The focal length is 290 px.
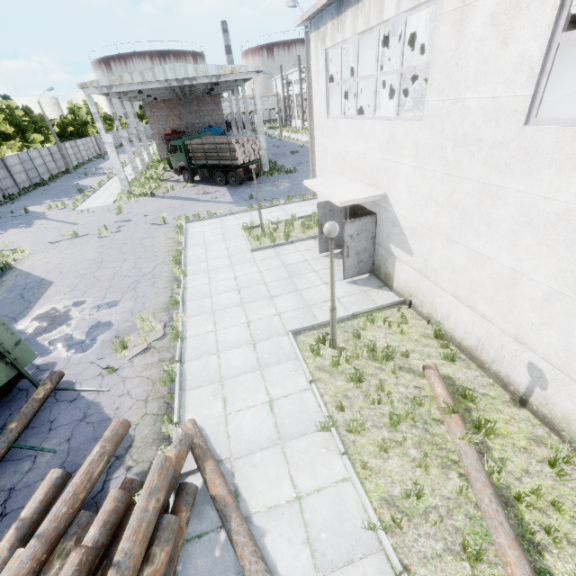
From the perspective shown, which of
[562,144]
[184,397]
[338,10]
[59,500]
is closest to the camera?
[562,144]

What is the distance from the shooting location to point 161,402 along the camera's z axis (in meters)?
6.76

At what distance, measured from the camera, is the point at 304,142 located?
44.4 m

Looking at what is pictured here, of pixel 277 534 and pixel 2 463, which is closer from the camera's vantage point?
pixel 277 534

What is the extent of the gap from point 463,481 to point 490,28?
749cm

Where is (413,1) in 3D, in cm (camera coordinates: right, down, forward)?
(262, -599, 602)

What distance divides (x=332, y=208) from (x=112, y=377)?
9168mm

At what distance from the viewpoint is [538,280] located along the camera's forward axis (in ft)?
16.1

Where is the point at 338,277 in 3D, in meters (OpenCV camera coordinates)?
(1.87, -0.38, 10.60)

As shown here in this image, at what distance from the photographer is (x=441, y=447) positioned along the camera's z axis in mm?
5297

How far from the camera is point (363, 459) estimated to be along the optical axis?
5.27 metres

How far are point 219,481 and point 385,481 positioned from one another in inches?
112

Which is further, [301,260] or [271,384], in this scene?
[301,260]

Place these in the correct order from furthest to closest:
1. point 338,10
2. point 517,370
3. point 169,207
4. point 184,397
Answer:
point 169,207 > point 338,10 > point 184,397 > point 517,370

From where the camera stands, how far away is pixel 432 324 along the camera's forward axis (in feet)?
26.0

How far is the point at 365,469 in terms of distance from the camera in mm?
5074

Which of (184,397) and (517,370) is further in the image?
(184,397)

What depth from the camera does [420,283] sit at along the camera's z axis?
800cm

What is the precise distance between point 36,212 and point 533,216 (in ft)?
104

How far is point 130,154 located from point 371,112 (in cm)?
2767

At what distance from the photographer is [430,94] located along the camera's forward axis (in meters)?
6.16

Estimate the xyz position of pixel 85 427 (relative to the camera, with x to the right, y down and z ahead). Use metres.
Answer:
(-4.53, 3.10, 6.42)

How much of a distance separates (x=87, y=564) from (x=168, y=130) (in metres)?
48.5
